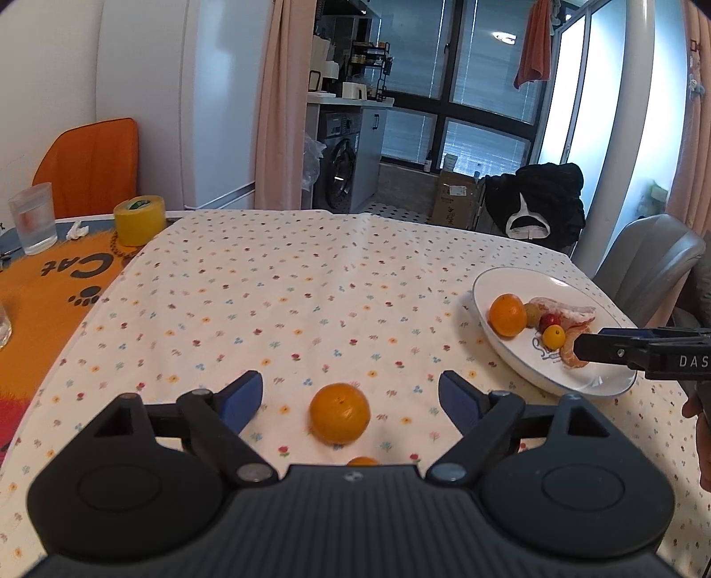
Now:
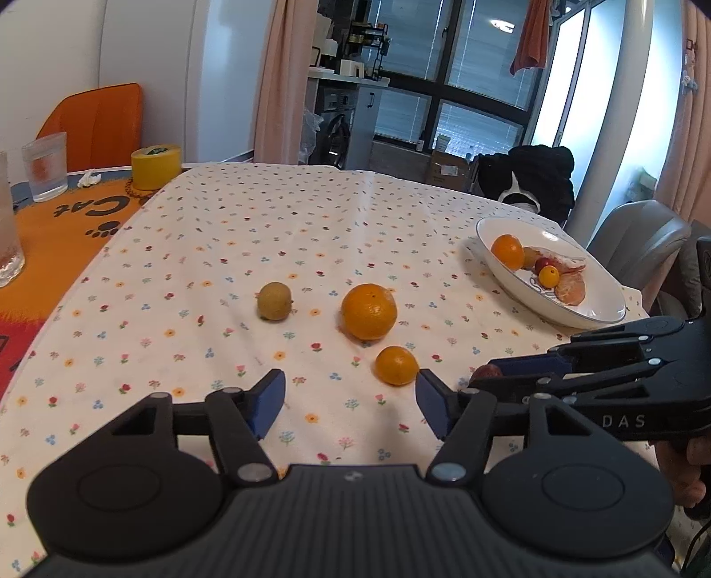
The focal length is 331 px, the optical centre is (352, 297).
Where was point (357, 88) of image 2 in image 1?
[360, 110]
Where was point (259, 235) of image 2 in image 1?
[235, 308]
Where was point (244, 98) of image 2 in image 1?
[241, 129]
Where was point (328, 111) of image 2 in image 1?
[331, 137]
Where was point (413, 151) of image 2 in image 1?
[421, 172]
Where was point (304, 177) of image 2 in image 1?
[293, 226]
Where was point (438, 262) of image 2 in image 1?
[430, 331]
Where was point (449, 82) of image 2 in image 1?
[453, 100]
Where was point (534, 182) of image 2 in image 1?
[543, 203]
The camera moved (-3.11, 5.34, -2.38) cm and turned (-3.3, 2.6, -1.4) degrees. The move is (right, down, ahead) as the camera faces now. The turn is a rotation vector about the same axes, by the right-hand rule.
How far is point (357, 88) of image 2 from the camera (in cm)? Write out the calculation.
Match in image 1: (360, 110)
Lens distortion: too large to triangulate
Depth by eye ≈ 184.1 cm
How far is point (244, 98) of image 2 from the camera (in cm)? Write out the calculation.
Match in image 1: (241, 129)
Lens distortion: too large to triangulate
Depth by eye ≈ 93.4 cm
